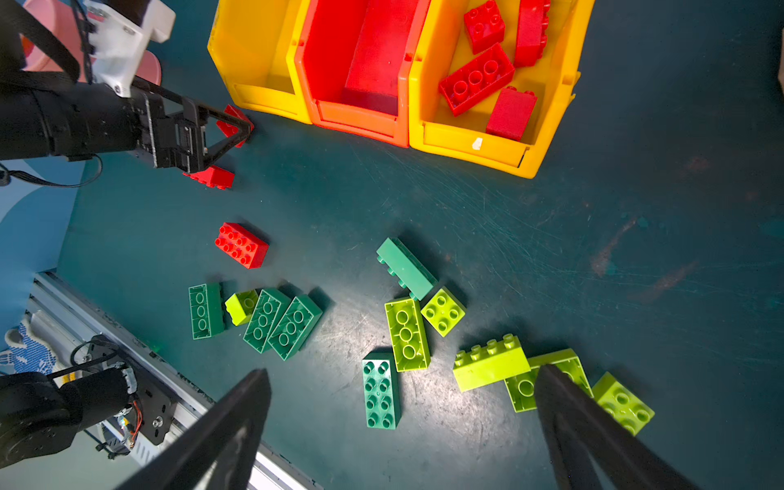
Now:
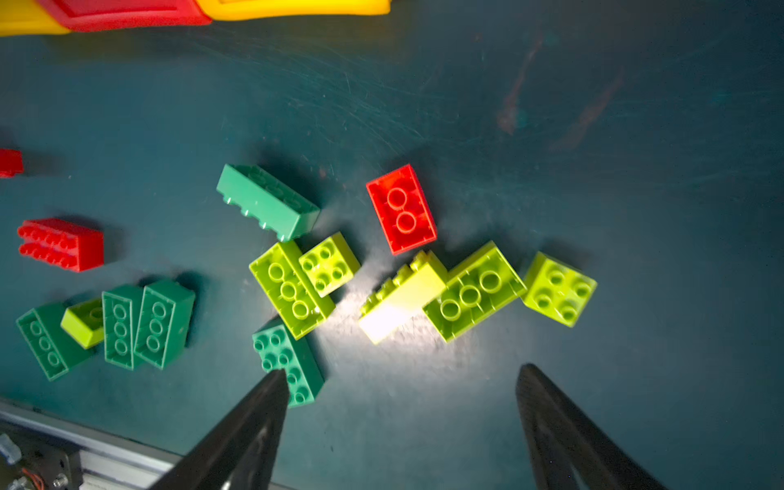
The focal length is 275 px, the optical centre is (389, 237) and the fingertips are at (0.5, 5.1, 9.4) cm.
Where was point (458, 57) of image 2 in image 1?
[570, 213]
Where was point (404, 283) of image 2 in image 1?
[497, 354]
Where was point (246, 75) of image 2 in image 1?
[412, 178]
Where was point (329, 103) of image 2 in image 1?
[466, 213]
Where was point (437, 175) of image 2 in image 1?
[535, 287]
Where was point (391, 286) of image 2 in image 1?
[485, 353]
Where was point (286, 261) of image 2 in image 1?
[413, 312]
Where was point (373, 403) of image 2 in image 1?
[437, 451]
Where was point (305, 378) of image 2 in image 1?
[393, 408]
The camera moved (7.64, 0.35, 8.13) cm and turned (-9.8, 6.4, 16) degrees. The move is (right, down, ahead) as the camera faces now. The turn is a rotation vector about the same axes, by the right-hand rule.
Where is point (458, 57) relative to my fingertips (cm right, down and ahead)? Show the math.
Same point in image 1: (570, 213)
Lens distortion: small, but non-square pixels can throw off triangulation
Depth ~ 18.0 cm
Right of the camera ~ 4.5 cm
Down from the camera ~ -10.9 cm
Offset = (right, down, depth) - fingertips = (4.5, -10.9, 18.0) - (0.5, 5.1, 9.4) = (4.0, -16.0, 8.6) cm
If I closed now, would that point be between the fingertips? no
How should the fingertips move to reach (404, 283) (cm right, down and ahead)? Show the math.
Same point in image 1: (497, 354)
Lens distortion: small
Without the rotation = (497, 354) rotated by (9.8, -6.4, -16) degrees = (478, 272)
Shift in x = 478 - 404 = 74 px
Pixels from centre = 478 - 389 = 89 px
Depth = (focal length * move right - pixels from centre * move ahead) / shift = (275 * 7.64 - 89 * 8.13) / 74 = (2101 - 723.57) / 74 = 1377.43 / 74 = 18.6 cm
Right of the camera ~ 1.0 cm
Down from the camera ~ 2.9 cm
Offset = (right, down, depth) - fingertips = (1.0, 2.9, 18.6) - (0.5, 5.1, 9.4) = (0.5, -2.2, 9.2) cm
If I closed now, would that point be between the fingertips? no
